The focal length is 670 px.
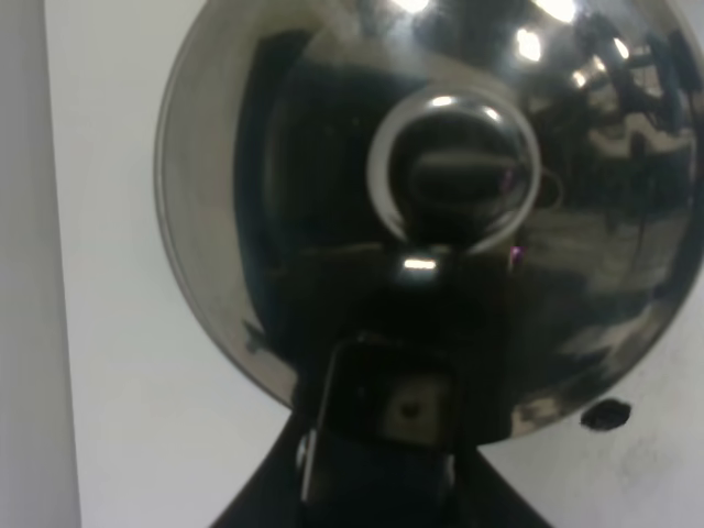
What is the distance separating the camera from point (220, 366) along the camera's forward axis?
11.48 inches

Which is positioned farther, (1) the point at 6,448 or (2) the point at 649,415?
(1) the point at 6,448

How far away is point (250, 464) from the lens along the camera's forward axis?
0.985 ft

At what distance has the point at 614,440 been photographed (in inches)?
8.80

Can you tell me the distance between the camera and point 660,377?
21.3cm

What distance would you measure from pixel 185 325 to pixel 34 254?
98mm

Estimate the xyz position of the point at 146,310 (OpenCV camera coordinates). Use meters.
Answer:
(-0.096, 0.019, 0.304)

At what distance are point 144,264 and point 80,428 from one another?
0.336ft

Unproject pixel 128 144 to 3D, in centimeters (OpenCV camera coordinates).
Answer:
(-9.9, -5.3, 28.9)

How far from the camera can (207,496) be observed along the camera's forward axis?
0.313 m

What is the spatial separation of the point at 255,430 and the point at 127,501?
0.090 meters

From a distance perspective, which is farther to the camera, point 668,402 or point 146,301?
point 146,301

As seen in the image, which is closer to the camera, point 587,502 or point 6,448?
point 587,502

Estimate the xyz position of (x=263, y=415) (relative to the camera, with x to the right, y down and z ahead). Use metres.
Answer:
(-0.041, 0.064, 0.291)

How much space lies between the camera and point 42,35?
0.303m

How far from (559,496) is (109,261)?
8.47 inches

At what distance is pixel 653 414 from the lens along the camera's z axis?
21.6 cm

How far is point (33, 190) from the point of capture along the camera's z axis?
0.325 meters

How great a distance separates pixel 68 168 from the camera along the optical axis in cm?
30.9

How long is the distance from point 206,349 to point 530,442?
5.56 inches

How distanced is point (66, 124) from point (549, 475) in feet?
0.827
